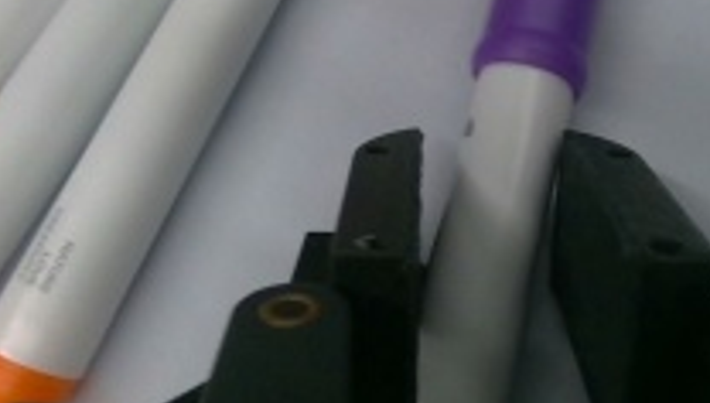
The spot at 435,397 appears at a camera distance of 3.3 in.
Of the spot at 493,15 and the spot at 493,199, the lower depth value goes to the spot at 493,199.
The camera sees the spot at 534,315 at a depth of 3.6 in.
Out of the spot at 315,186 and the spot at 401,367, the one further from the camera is the spot at 315,186.
